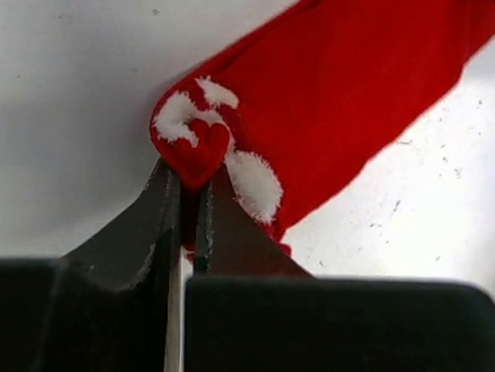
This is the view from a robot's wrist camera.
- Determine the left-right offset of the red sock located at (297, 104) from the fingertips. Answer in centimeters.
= 3.1 to the right
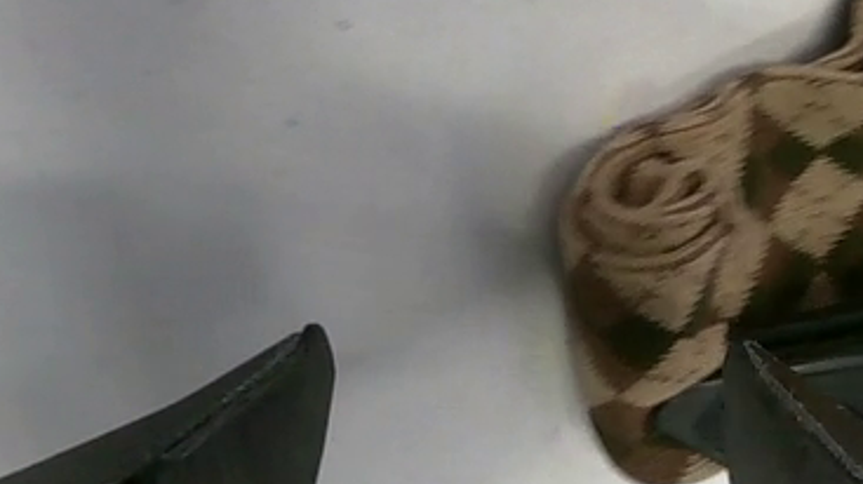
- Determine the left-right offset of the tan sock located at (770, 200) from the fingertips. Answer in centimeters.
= 5.1 to the right
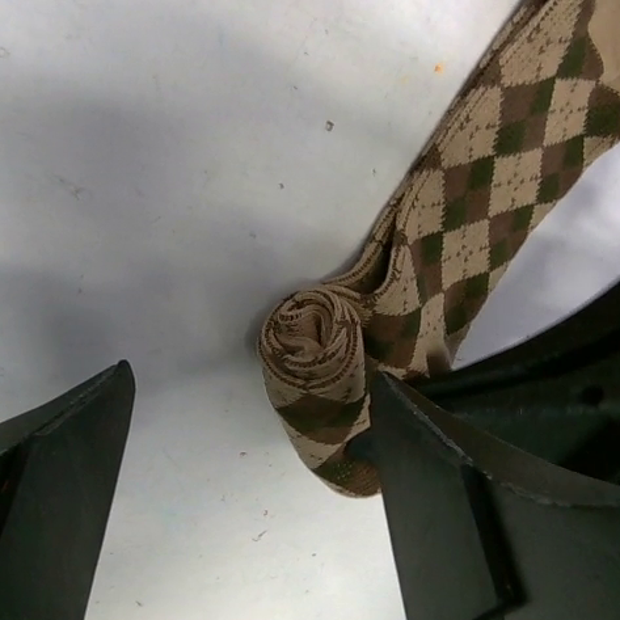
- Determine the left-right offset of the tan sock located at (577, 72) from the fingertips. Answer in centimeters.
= 11.8 to the right
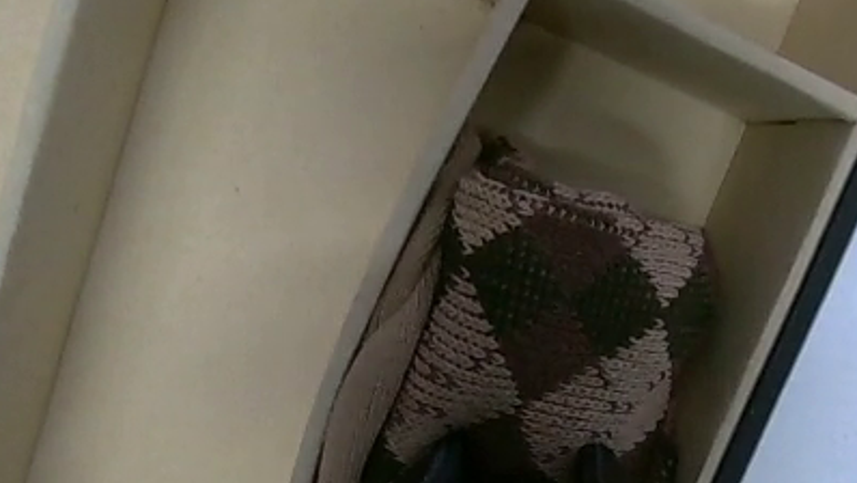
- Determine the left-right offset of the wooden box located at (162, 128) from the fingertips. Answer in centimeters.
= 6.9 to the left
